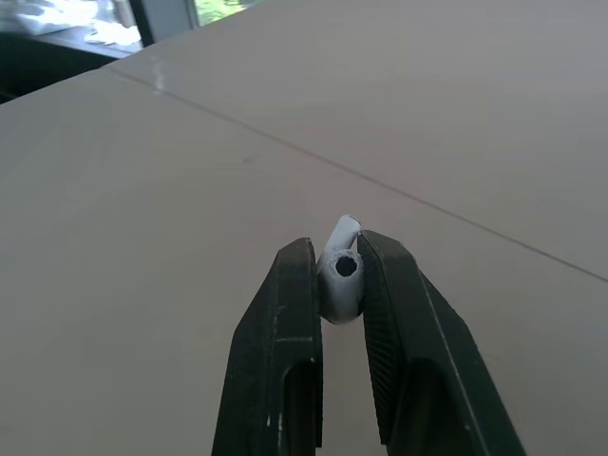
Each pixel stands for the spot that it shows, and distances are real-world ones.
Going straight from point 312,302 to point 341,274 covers 0.018 m.
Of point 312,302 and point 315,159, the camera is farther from point 315,159.
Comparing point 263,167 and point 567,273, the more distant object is point 263,167.
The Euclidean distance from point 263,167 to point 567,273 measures 0.146 m.
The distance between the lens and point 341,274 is 0.084 m.
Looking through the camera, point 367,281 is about 0.080 m away.
